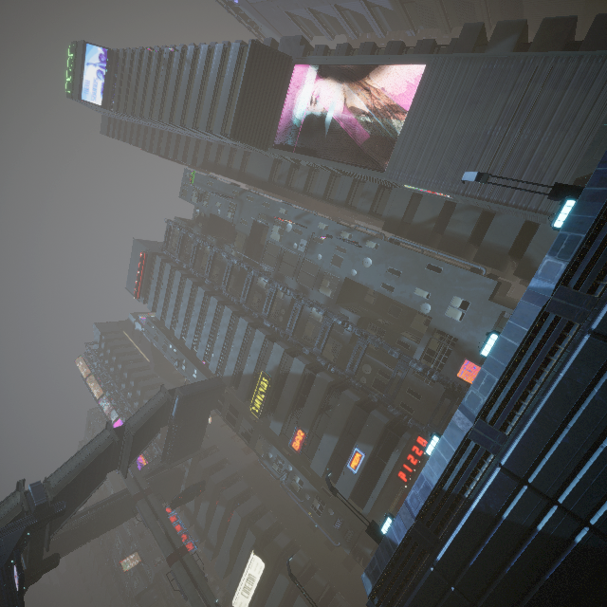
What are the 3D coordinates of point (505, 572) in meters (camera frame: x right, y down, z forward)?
(7.90, 10.49, 11.84)

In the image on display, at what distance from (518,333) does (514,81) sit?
1870 centimetres

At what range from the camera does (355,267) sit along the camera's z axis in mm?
29406

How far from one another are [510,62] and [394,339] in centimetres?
2188

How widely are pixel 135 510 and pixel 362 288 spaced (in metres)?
42.2

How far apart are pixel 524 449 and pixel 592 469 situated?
1.84m

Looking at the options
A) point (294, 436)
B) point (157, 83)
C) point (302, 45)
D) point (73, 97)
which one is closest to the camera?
point (294, 436)

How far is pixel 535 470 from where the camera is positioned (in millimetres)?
11211

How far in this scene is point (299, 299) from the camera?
104ft

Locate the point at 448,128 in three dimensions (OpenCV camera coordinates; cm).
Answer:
(1077, -1304, 2261)

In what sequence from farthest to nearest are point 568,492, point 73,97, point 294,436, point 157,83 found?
point 73,97, point 157,83, point 294,436, point 568,492

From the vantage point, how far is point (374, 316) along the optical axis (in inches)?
1240

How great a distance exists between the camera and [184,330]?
43469 mm

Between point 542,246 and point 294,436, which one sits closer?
point 542,246

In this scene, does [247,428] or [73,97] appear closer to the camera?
[247,428]

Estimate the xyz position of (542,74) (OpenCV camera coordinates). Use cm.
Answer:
(1509, -1449, 1920)

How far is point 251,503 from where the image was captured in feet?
138

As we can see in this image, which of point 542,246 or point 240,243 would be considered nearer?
point 542,246

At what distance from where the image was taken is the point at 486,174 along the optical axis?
14.3m

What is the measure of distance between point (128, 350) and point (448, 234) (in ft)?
213

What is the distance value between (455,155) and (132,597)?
309ft

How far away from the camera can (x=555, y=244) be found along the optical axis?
11352mm

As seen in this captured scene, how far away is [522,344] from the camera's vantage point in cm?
1170
